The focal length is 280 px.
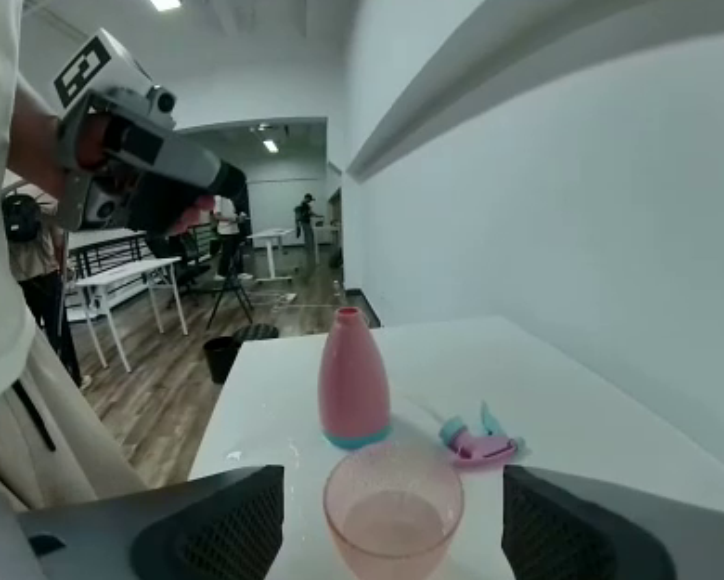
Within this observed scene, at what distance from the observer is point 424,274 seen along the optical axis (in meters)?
1.42

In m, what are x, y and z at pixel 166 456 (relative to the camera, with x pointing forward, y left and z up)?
(1.132, 1.022, -0.804)

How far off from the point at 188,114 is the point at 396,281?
10.641 ft

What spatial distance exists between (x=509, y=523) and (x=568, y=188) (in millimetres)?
653

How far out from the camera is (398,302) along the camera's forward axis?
1.95 m

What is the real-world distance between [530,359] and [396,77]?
1266mm

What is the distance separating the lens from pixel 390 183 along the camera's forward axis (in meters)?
2.04

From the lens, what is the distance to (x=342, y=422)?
10.80 inches

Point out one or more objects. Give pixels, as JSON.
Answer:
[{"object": "upright translucent pink plastic cup", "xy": [394, 517]}]

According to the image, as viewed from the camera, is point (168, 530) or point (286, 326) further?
point (286, 326)

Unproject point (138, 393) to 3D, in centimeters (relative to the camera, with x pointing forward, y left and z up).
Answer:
(164.3, 161.0, -67.3)

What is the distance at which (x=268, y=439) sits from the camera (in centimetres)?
30.3

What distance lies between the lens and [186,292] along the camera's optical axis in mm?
3750

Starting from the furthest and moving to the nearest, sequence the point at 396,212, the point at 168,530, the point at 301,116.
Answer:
the point at 301,116 > the point at 396,212 > the point at 168,530

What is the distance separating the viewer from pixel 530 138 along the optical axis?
60.3 centimetres

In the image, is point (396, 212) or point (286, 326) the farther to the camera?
point (286, 326)

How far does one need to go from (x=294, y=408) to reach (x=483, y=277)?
2.374 feet

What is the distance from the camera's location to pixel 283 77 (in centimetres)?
301.7
